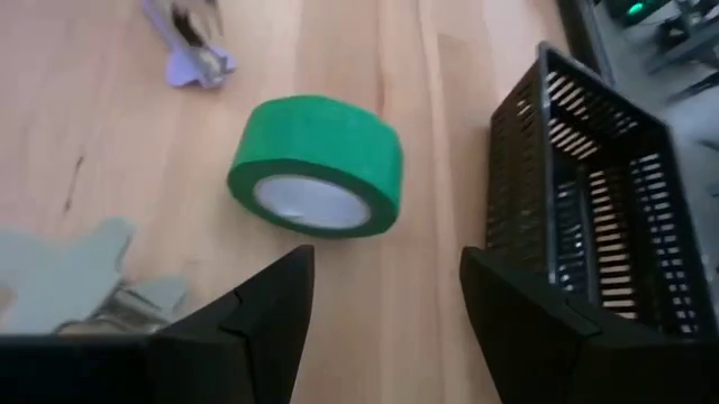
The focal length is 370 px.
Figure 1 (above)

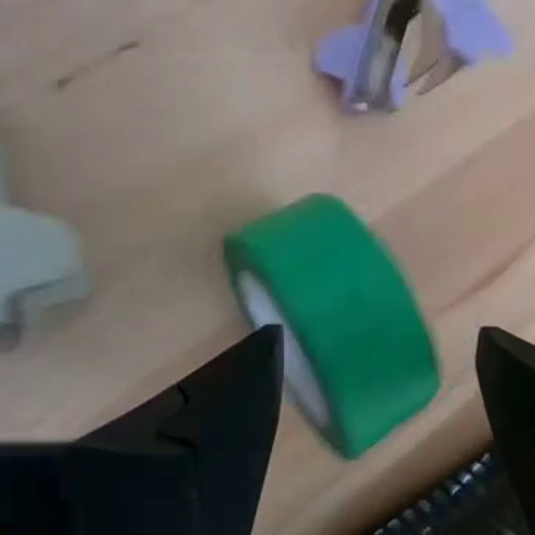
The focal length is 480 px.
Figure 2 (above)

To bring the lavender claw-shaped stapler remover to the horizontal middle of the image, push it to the left.
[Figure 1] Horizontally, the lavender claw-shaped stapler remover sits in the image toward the left.
